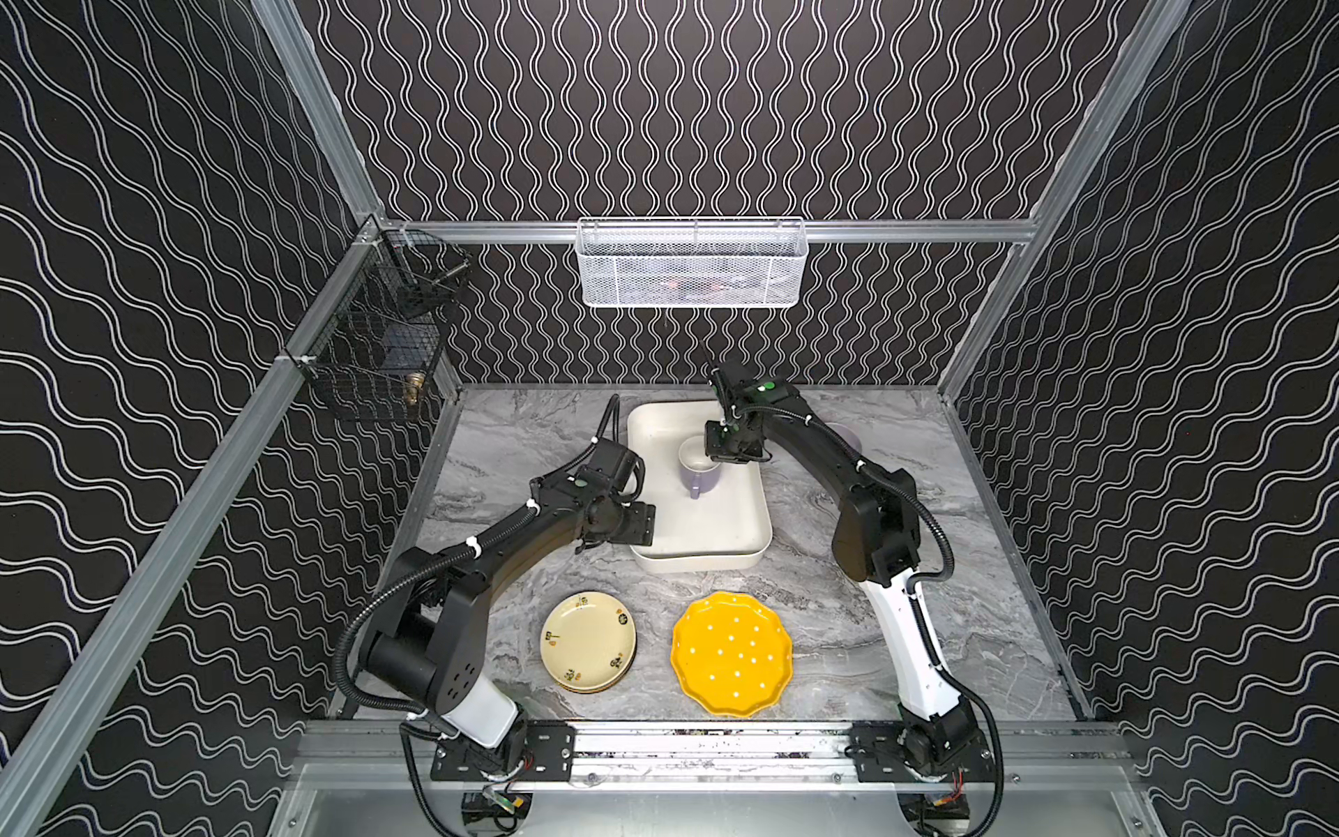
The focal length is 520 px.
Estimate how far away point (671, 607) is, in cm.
90.2
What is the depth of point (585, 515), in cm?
63.8
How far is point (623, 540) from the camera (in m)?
0.804
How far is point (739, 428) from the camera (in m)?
0.765
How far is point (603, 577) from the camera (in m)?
0.935
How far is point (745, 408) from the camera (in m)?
0.739
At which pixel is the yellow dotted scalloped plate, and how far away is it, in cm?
(736, 636), 85.9 cm
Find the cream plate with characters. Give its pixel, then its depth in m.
(585, 626), 0.855 m
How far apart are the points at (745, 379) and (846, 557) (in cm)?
31.1
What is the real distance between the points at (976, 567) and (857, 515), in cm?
51.0
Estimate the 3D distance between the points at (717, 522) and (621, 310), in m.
0.496
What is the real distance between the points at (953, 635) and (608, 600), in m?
0.580
